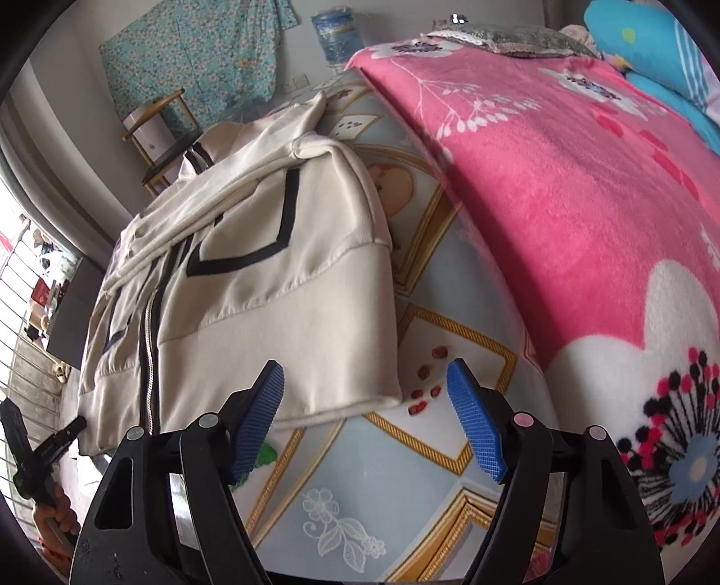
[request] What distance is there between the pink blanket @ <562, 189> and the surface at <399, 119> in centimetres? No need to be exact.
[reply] 21
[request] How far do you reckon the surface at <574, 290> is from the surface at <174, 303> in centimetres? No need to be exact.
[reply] 31
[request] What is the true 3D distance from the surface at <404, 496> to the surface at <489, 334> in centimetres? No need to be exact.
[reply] 9
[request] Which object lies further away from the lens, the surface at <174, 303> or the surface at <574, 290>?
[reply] surface at <174, 303>
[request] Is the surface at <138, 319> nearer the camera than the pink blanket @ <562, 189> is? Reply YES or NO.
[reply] NO
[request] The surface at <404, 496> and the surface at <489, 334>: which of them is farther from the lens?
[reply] surface at <489, 334>
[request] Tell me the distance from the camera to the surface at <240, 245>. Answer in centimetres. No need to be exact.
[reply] 24
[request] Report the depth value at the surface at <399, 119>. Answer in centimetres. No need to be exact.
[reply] 28
